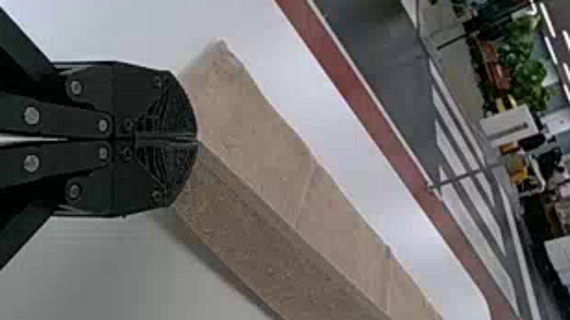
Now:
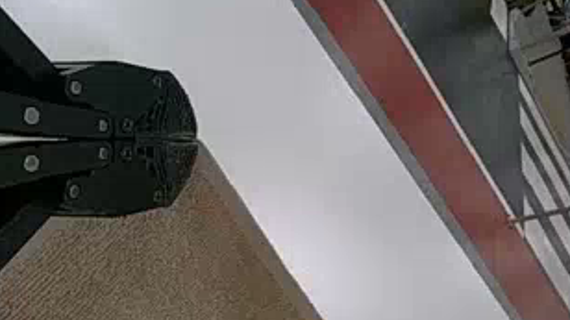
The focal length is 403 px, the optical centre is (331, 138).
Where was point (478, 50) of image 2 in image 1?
[392, 36]
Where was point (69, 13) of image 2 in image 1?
[173, 13]
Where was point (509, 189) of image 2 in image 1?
[427, 160]
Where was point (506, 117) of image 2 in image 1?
[420, 97]
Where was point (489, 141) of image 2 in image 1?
[407, 118]
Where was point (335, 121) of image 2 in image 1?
[311, 81]
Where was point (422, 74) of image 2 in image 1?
[346, 59]
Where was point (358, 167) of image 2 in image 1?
[327, 111]
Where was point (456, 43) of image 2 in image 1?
[373, 30]
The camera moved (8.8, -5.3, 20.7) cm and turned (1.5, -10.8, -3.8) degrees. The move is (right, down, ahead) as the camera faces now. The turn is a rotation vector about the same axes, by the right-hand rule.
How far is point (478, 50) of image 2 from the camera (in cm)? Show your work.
Match in image 1: (392, 36)
Lens distortion: small
Without the rotation = (392, 36) rotated by (-1.5, 10.8, 3.8) degrees = (479, 49)
Disparity in x = 479 - 478 = 1 px, too small to triangulate
Depth by eye: about 463.6 cm
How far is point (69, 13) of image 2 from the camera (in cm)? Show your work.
Match in image 1: (173, 13)
Lens distortion: small
Without the rotation = (173, 13) rotated by (-1.5, 10.8, 3.8) degrees = (264, 23)
Disparity in x = 264 - 69 = 195 px
Pixels from centre = 264 - 331 = -67 px
Depth = (focal length * move right - pixels from centre * move ahead) / disparity = (403 * 8.8 - (-67) * 20.7) / 195 = (3546.4 - (-1386.9)) / 195 = 4933.3 / 195 = 25.3 cm
